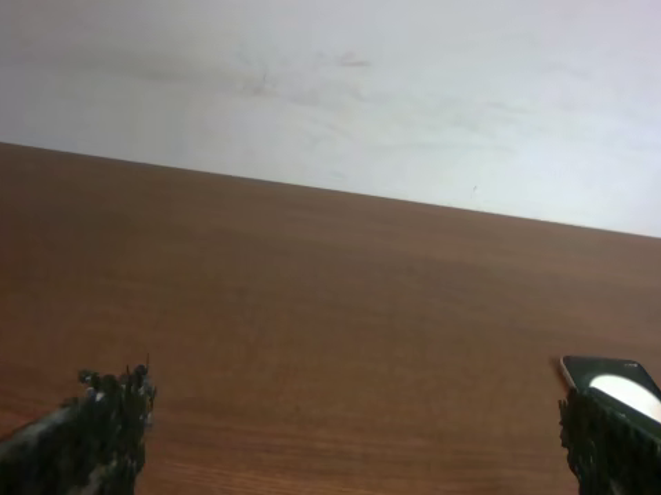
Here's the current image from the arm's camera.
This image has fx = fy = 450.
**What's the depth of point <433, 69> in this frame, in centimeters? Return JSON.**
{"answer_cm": 53.7}

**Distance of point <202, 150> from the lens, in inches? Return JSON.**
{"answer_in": 24.8}

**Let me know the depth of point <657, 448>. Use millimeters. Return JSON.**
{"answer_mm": 67}

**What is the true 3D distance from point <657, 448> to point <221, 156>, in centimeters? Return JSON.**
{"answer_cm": 61.7}

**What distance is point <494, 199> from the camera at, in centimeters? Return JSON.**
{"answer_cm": 60.5}

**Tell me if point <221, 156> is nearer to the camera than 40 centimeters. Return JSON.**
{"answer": false}

